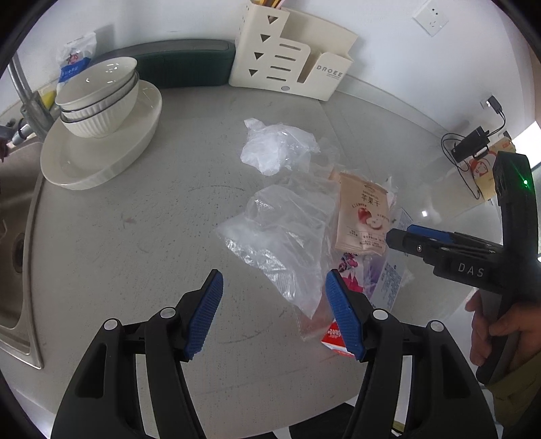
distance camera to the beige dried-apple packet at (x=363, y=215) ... 205 millimeters
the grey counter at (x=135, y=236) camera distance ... 183 millimeters
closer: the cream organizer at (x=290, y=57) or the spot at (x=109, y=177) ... the spot at (x=109, y=177)
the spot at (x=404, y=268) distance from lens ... 214 millimeters
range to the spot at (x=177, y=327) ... 68 millimeters
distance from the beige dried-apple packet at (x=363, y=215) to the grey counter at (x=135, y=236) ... 242 millimeters
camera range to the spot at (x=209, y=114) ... 268 millimeters
